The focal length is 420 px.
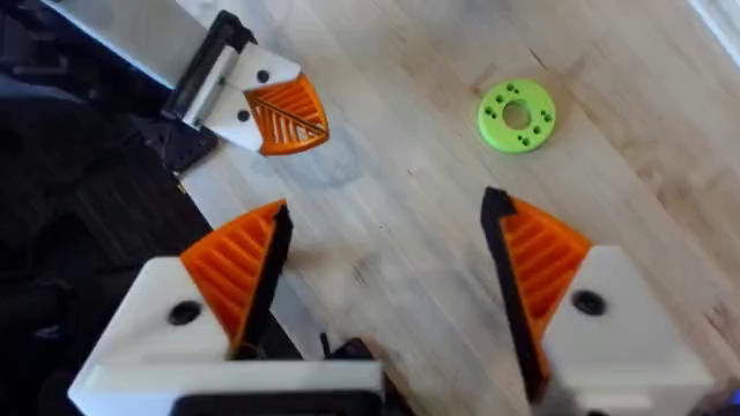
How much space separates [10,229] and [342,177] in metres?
1.454

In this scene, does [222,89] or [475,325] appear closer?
[222,89]

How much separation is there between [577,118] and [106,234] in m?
1.433

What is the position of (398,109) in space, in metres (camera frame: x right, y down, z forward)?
(0.030, -0.120, 0.546)

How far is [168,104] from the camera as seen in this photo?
0.336 meters

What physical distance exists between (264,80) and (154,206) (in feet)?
3.965

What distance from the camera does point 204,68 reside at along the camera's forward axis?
13.47 inches

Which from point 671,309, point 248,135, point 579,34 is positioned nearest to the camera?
point 248,135

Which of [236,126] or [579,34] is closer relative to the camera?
[236,126]

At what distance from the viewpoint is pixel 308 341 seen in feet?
1.654

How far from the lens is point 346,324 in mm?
505

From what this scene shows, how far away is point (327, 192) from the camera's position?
0.532 m

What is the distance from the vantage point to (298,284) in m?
0.515

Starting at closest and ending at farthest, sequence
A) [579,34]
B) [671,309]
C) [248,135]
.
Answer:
[248,135], [671,309], [579,34]

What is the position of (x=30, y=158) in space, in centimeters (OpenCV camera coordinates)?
(-116.5, -14.7, 142.9)

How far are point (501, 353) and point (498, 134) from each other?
0.259 metres

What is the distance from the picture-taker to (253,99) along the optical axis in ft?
1.189

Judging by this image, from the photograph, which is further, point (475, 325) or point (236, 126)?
point (475, 325)

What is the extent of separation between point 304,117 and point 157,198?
1222 mm

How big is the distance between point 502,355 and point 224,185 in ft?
1.303

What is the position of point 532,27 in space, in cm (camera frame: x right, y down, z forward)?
(20.7, -23.0, 55.5)

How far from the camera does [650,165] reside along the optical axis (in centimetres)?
51.9

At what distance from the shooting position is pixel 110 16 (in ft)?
0.954
